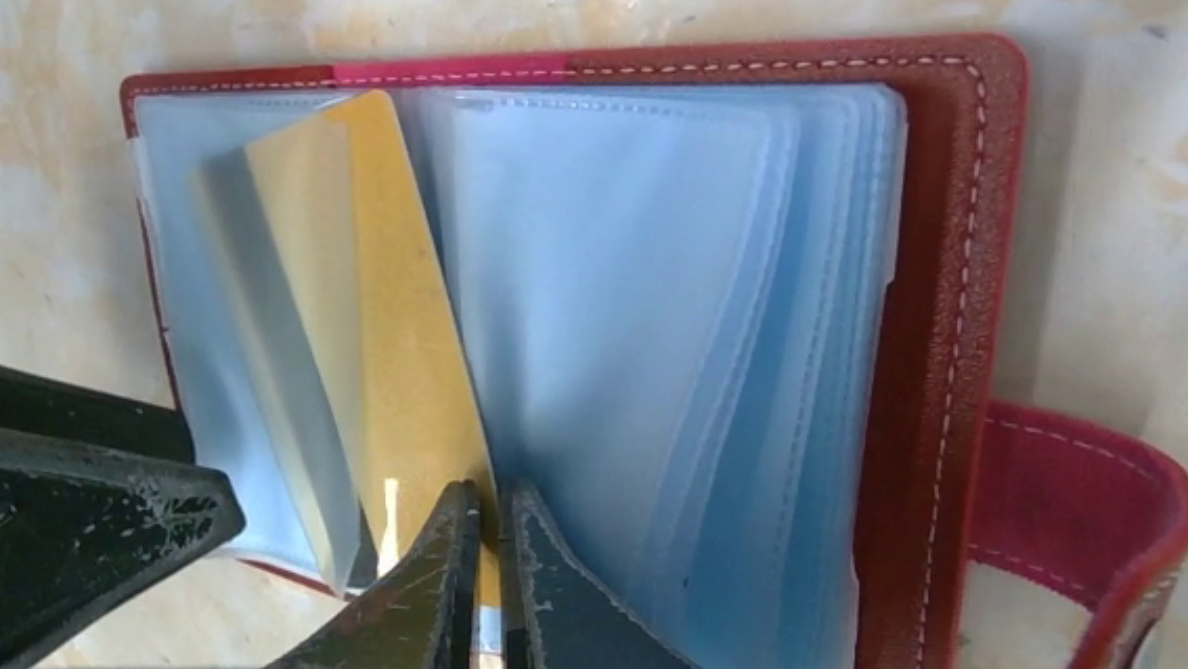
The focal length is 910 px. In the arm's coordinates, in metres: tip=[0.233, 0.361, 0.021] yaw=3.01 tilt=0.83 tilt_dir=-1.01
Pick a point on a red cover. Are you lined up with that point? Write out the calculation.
Red cover: pixel (1004, 483)
Spot straight below the gripper: (522, 483)
Offset right in the image ≈ 0.072 m
Offset up in the image ≈ 0.018 m
Image right, in the arm's axes = (cos(yaw), sin(yaw)) = (cos(3.01), sin(3.01)) = (-0.991, 0.131)
Image up, in the arm's axes = (-sin(yaw), cos(yaw)) = (-0.131, -0.991)
Move = offset right × image right + offset up × image up = 0.072 × (-0.991, 0.131) + 0.018 × (-0.131, -0.991) = (-0.074, -0.008) m
Goal = tip + move = (0.233, 0.361) + (-0.074, -0.008) = (0.159, 0.353) m
Length of the move = √((-0.074)² + (-0.008)²) = 0.074 m
Lined up (within 0.02 m)? 0.074 ≥ 0.02, so no
